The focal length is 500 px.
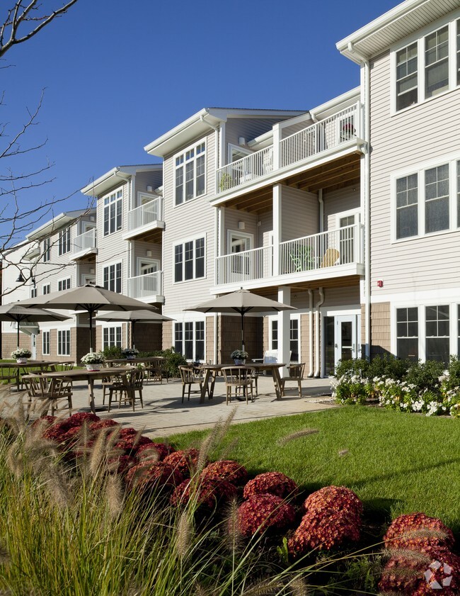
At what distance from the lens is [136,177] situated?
25.3m

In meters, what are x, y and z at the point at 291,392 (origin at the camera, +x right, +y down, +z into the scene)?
(1.61, 2.49, 13.11)

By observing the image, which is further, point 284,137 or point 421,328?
point 284,137

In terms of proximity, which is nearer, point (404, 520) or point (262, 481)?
point (404, 520)

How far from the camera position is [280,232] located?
53.9 ft

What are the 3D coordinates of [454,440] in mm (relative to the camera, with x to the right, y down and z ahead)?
(2892, 1831, 6430)

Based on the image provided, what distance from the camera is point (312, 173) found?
52.3ft

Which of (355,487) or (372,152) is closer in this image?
(355,487)

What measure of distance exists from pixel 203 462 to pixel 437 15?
13317 millimetres

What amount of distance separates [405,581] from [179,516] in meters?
1.11

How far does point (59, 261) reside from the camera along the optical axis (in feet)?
114

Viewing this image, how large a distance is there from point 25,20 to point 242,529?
11.7 feet

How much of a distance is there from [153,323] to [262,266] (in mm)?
9219

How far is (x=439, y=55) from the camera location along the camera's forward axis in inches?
477

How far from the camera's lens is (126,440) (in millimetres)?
4746

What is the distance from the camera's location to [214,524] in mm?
3559

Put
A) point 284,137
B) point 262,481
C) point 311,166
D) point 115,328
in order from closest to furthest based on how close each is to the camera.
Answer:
point 262,481 < point 311,166 < point 284,137 < point 115,328

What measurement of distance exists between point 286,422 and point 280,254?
8813 millimetres

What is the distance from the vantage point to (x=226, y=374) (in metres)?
11.2

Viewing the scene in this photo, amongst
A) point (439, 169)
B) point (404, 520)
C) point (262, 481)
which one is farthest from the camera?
point (439, 169)

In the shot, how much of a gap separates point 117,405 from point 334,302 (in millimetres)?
8652

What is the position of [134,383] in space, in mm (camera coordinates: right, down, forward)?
(-2034, 1814, 10672)

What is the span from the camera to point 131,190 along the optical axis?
25.3m
